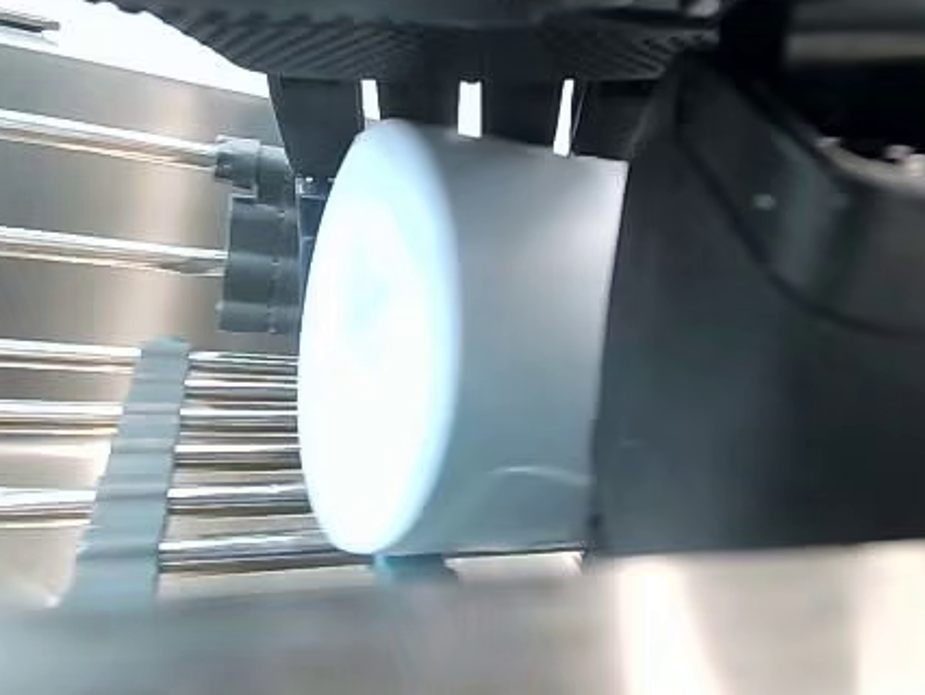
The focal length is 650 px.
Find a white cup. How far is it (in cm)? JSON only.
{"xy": [459, 337], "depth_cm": 7.9}
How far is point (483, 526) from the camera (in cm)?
8.2
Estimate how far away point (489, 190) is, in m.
0.09
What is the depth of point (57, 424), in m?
0.22
